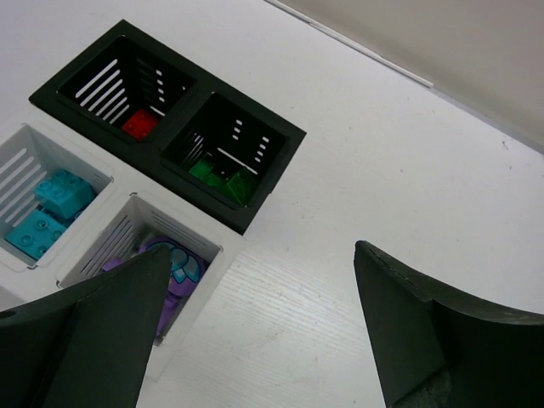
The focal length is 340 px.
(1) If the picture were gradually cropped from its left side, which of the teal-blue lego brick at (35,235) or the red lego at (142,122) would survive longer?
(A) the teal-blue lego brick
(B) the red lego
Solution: B
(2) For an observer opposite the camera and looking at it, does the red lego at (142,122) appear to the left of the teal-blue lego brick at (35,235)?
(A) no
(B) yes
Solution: B
